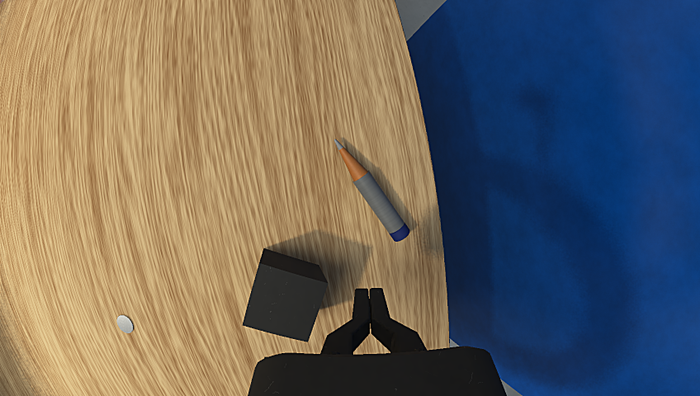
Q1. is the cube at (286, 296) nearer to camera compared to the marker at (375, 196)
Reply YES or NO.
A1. YES

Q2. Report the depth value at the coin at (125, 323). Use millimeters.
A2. ~212 millimeters

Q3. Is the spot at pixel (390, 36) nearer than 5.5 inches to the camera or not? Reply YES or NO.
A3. NO

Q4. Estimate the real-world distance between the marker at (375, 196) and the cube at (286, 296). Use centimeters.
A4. ~11.7 centimeters

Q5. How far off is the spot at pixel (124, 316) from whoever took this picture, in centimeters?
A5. ~21.2 centimeters

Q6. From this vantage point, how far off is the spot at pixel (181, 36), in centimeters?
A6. ~22.1 centimeters

